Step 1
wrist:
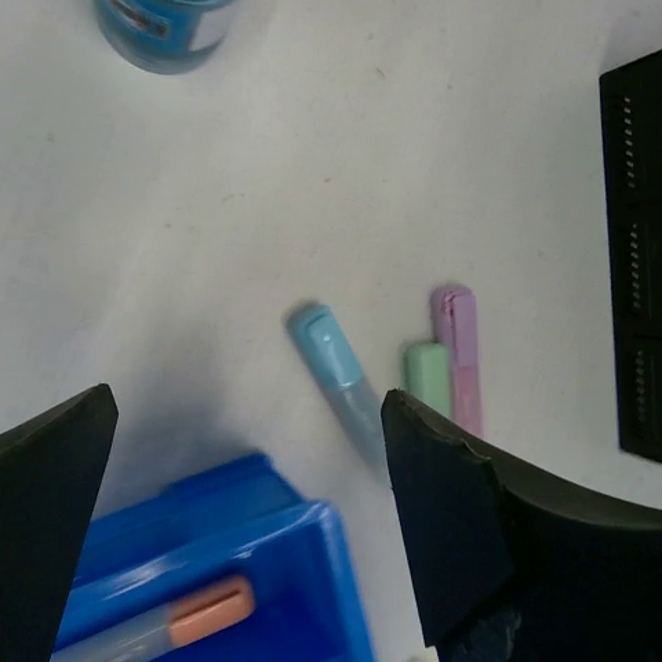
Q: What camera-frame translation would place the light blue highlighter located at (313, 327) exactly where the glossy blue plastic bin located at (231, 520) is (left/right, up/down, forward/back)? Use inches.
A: 1.5 to the left, 3.1 down, 2.3 back
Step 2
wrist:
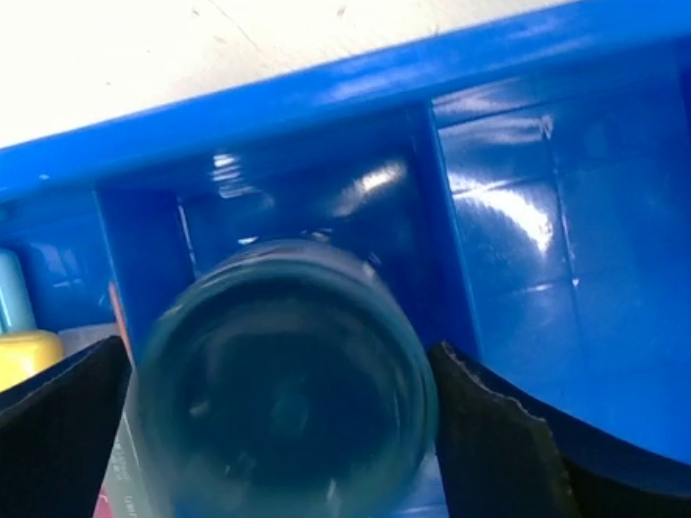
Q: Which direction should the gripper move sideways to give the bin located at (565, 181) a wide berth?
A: left
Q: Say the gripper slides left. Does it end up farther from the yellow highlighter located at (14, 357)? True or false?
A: False
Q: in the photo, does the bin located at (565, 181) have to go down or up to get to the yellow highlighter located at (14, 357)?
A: down
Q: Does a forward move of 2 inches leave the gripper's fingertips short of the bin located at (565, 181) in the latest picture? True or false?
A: True
